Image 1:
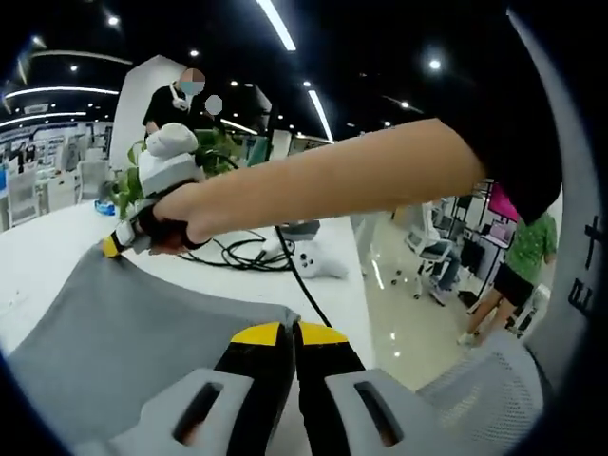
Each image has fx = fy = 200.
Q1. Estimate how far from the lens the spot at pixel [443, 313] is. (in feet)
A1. around 5.7 feet

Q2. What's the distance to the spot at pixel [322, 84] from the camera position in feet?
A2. around 10.7 feet

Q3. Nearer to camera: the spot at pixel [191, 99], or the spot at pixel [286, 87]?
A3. the spot at pixel [191, 99]

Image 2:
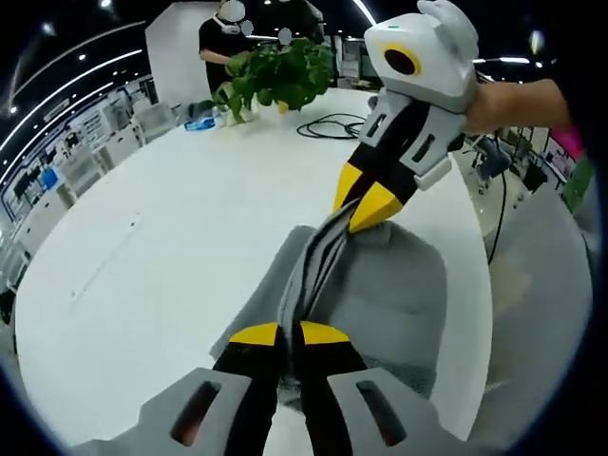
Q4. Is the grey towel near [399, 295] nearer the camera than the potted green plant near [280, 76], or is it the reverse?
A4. the grey towel

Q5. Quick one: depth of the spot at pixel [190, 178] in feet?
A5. around 1.3 feet

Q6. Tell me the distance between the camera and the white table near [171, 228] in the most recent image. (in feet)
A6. around 0.9 feet

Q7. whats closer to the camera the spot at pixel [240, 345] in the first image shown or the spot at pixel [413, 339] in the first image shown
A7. the spot at pixel [240, 345] in the first image shown

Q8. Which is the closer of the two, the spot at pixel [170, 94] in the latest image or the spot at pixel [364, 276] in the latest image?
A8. the spot at pixel [364, 276] in the latest image

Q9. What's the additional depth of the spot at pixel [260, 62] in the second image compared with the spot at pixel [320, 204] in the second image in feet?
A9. around 0.4 feet

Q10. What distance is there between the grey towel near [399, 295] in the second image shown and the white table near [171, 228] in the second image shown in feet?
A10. around 1.0 feet

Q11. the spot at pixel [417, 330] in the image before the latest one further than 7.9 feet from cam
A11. no

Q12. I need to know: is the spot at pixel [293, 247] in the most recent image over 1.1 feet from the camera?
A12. no

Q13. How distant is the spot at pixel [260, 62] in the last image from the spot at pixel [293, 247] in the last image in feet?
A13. around 1.8 feet

